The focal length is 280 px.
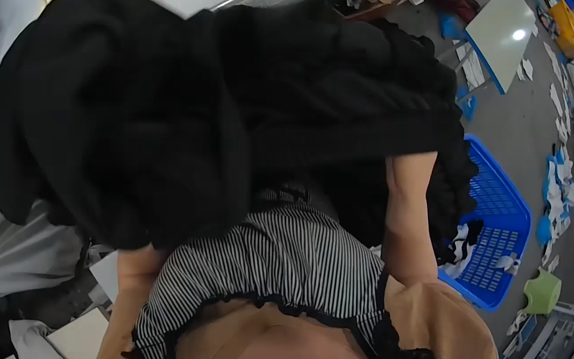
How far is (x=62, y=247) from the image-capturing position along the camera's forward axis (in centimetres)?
73.0

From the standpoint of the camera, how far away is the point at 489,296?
0.922m

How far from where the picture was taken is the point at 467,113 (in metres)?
1.321

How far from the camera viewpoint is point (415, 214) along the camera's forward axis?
295 mm

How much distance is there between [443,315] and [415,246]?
13.4cm

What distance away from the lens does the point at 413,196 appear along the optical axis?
28.1 centimetres

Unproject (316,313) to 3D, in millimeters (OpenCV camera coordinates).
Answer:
(24, 99, 186)

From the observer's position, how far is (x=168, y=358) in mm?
157

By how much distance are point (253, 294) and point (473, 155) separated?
106.4 centimetres

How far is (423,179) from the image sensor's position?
0.894 feet

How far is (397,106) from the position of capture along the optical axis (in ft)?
0.734

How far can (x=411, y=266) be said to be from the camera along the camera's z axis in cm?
31.1

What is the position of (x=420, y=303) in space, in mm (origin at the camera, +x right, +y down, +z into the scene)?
(115, 106, 196)

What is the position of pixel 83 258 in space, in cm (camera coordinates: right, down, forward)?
(-86.4, 36.6, 91.5)
